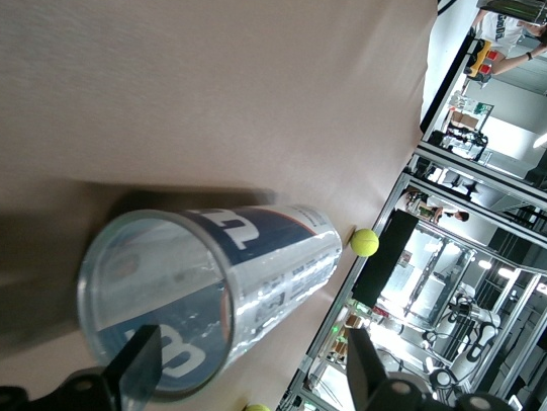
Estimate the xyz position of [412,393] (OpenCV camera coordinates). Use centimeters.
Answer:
(3.8, 5.2, 10.6)

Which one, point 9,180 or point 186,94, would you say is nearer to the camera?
point 9,180

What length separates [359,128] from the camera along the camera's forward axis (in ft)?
1.629

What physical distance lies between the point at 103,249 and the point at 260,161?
0.450 feet

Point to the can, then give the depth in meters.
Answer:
(257, 264), 0.168 meters

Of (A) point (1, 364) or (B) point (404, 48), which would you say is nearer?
(A) point (1, 364)

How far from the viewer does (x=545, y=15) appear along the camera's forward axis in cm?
99.9

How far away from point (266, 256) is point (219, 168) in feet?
0.245

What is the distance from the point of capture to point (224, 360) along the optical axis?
152 mm

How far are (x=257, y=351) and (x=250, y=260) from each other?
459 mm

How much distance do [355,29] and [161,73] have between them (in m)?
0.221

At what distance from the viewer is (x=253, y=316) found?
16.0cm

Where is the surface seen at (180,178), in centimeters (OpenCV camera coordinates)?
(-4.8, -1.4, 20.2)

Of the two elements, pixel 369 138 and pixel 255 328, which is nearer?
pixel 255 328

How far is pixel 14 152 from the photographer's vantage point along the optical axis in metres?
0.118

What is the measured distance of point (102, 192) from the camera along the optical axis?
158mm

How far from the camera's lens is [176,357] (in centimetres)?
17.9

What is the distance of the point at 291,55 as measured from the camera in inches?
9.60
